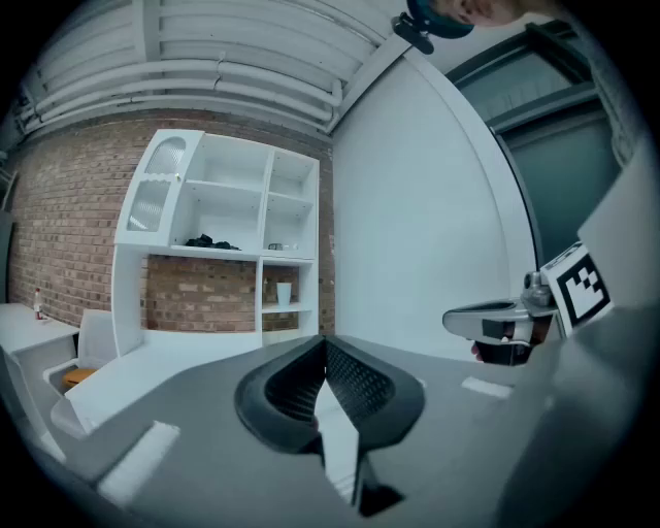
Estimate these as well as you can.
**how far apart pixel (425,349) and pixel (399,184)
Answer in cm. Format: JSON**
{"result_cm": 89.7}

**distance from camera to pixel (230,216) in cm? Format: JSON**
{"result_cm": 84.7}

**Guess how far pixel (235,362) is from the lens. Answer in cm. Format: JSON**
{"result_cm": 6.4}

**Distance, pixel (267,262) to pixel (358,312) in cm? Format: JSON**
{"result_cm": 67.2}

